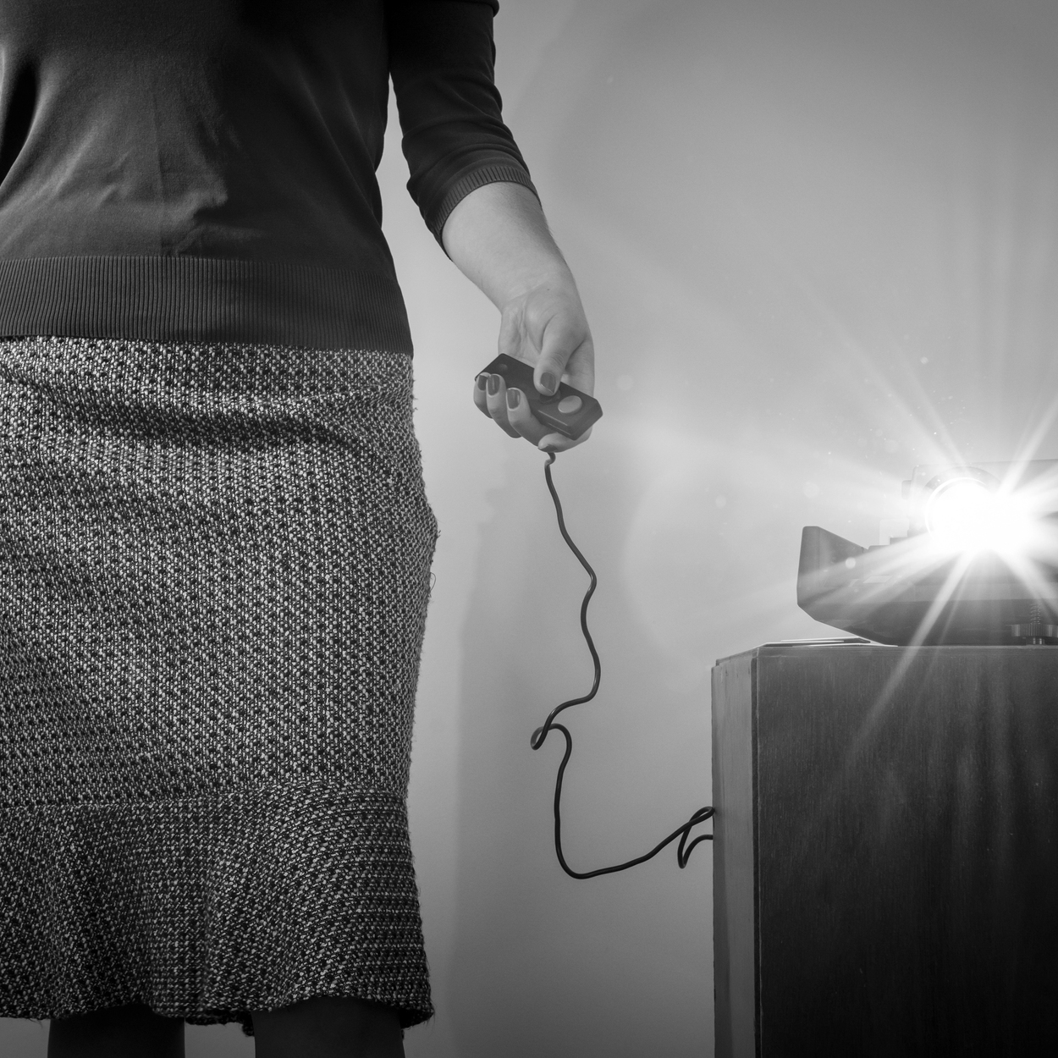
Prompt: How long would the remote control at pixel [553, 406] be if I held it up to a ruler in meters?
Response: 0.085 m

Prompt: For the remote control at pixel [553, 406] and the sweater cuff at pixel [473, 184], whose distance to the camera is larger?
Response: the sweater cuff

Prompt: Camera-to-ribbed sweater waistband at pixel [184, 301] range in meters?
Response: 0.989 m

